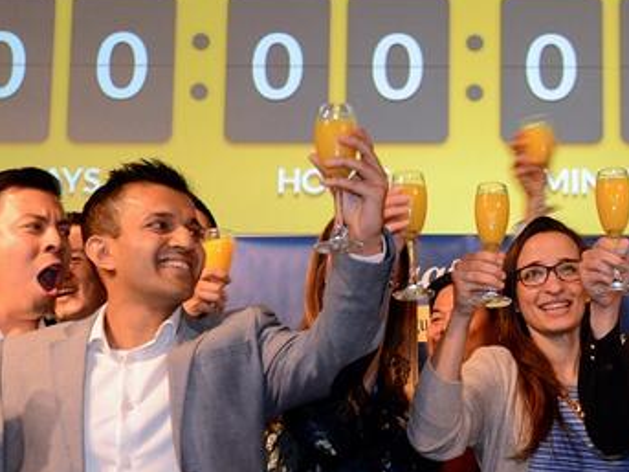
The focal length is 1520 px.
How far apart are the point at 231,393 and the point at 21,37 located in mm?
4054

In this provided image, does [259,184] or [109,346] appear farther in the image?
[259,184]

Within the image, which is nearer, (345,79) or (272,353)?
(272,353)

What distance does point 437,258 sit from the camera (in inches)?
243

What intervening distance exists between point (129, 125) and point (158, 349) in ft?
11.9

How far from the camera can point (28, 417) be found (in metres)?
2.74

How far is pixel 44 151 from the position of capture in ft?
20.9

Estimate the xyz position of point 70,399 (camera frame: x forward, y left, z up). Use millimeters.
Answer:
(2719, 420, -285)

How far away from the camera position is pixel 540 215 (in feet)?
11.8

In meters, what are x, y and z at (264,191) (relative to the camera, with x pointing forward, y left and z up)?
(6.24, 0.19, 0.18)

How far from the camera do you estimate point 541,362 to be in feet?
11.0

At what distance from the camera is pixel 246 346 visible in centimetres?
276

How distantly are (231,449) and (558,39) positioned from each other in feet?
12.8

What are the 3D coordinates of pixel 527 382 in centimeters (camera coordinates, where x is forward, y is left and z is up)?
(327, -46, -32)

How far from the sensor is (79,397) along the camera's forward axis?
272 cm

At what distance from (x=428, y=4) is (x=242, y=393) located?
3.83 metres

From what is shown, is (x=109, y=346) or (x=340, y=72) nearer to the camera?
(x=109, y=346)

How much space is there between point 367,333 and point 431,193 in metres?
3.58

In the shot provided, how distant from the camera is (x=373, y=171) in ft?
8.48

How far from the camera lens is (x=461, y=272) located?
2.72 metres

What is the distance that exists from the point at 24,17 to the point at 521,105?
2089mm
